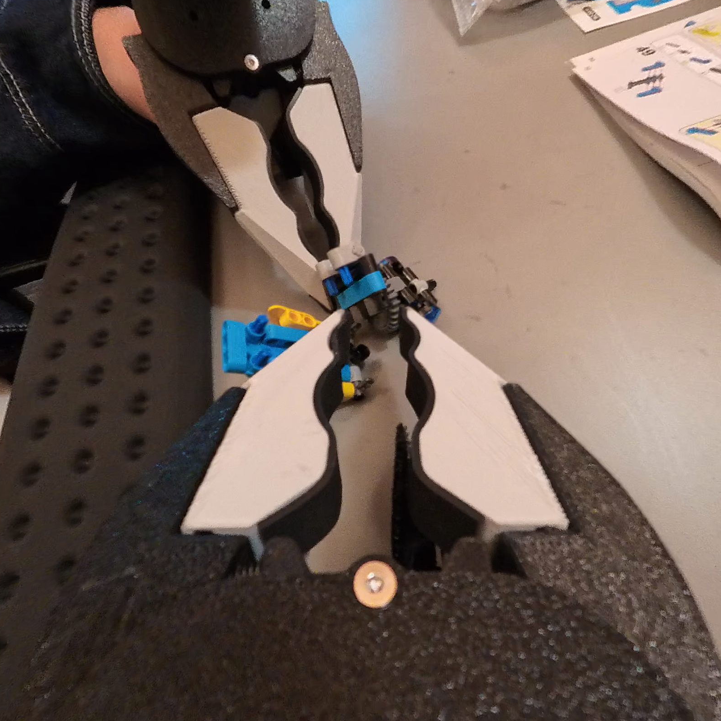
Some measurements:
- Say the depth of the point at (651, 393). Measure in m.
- about 0.146 m
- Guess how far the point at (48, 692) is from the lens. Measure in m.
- about 0.048 m
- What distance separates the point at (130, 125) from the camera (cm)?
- about 23.9 cm
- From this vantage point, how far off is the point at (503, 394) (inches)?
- about 3.5 in
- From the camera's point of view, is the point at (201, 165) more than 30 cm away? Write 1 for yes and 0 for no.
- 0
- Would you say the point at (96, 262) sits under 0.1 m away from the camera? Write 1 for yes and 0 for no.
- 0
